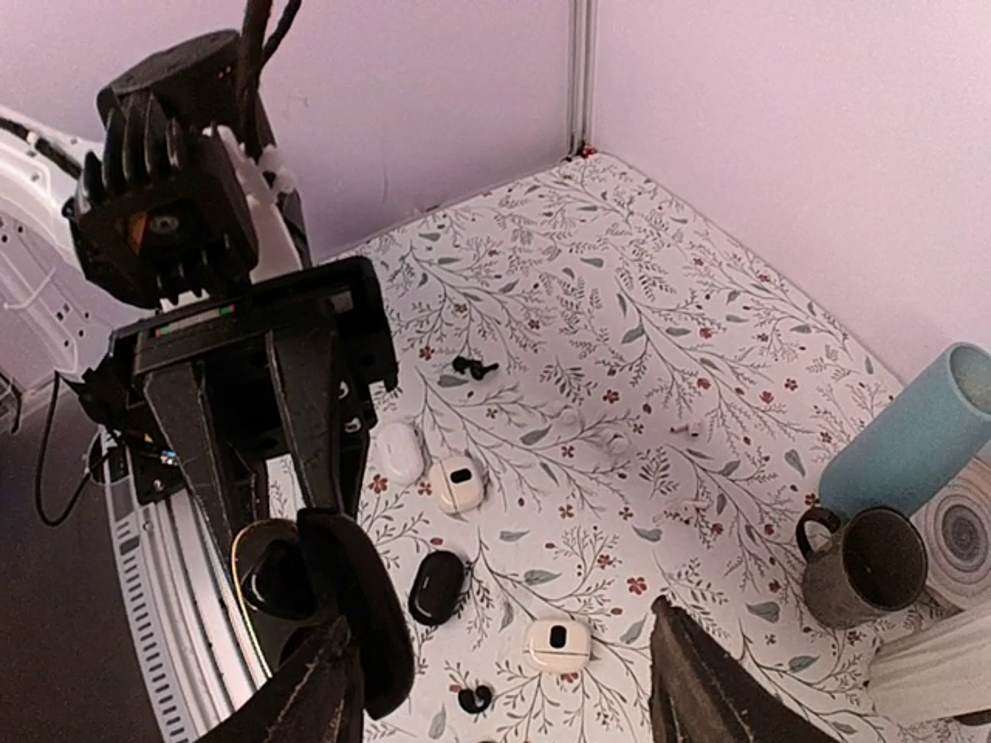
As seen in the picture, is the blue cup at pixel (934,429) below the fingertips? no
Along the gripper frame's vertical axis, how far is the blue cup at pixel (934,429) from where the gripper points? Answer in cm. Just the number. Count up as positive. -7.5
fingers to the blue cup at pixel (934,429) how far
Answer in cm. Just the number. 36.9
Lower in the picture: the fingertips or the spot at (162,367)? the fingertips
